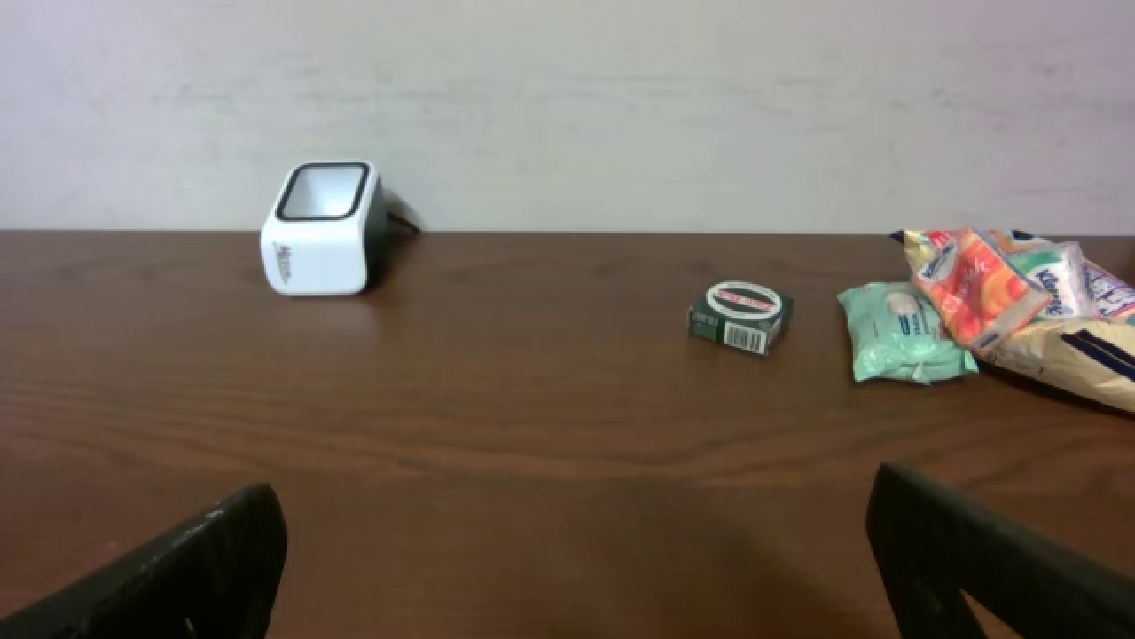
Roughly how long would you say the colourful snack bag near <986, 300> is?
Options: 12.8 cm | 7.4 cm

7.4 cm

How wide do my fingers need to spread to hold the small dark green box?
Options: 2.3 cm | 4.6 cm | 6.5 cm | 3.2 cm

6.5 cm

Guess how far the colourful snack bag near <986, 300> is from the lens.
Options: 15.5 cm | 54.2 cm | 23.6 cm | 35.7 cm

35.7 cm

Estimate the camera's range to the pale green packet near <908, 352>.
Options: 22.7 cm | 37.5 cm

37.5 cm

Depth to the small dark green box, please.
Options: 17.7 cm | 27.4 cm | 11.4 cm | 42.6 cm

42.6 cm

